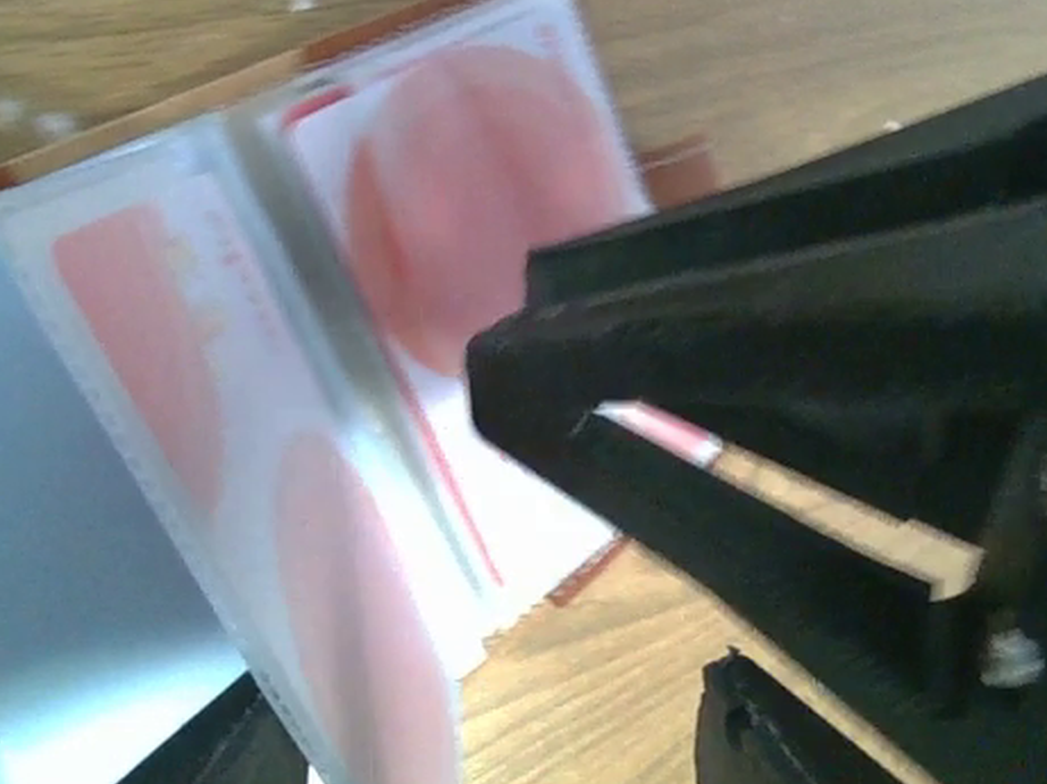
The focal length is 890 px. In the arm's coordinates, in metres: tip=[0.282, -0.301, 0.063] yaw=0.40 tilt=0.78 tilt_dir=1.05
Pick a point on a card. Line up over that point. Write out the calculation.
Card: at (314, 478)
Going straight down, the gripper lands at: (292, 621)
Offset right in the image ~ -0.001 m
Offset up in the image ~ 0.022 m
Image right, in the arm's axes = (cos(yaw), sin(yaw)) = (cos(0.40), sin(0.40)) = (0.921, 0.389)
Image up, in the arm's axes = (-sin(yaw), cos(yaw)) = (-0.389, 0.921)
Move = offset right * image right + offset up * image up = -0.001 * (0.921, 0.389) + 0.022 * (-0.389, 0.921) = (-0.009, 0.020) m
New position = tip + move = (0.282, -0.301) + (-0.009, 0.020) = (0.273, -0.281) m
Distance to move = sqrt((-0.009)**2 + 0.020**2) = 0.022 m
Lined up before moving (within 0.02 m)? 0.022 >= 0.02, so no
